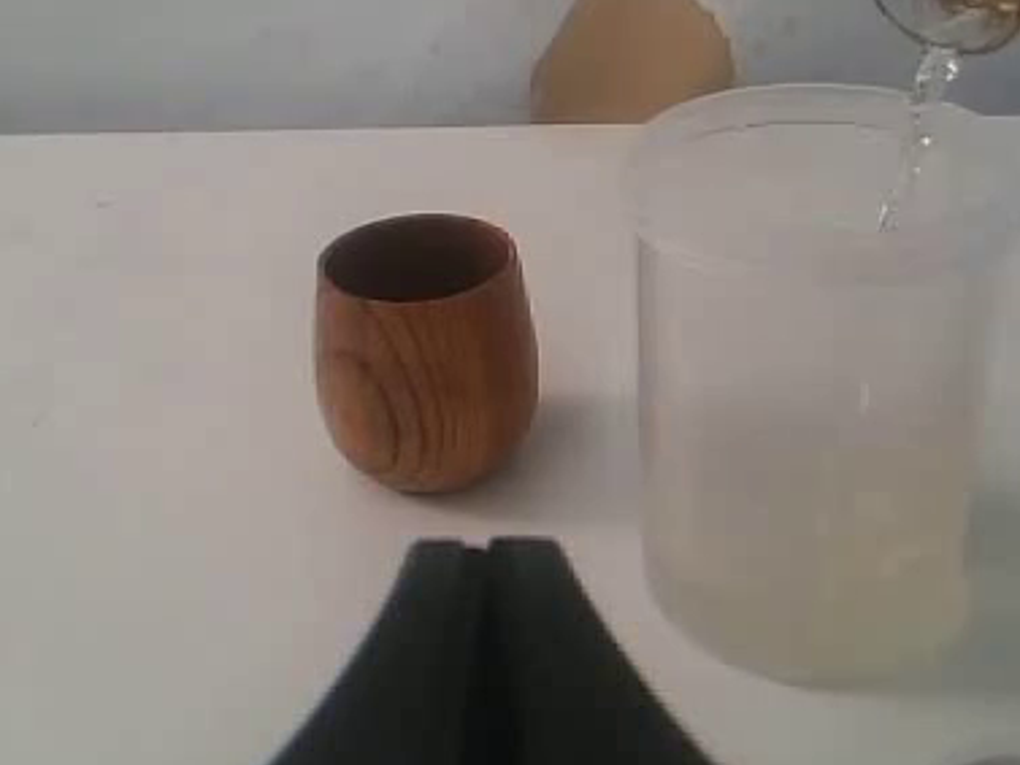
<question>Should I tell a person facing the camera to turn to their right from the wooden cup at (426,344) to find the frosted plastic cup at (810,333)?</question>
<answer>no</answer>
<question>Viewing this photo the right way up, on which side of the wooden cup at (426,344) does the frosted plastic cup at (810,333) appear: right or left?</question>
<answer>right</answer>
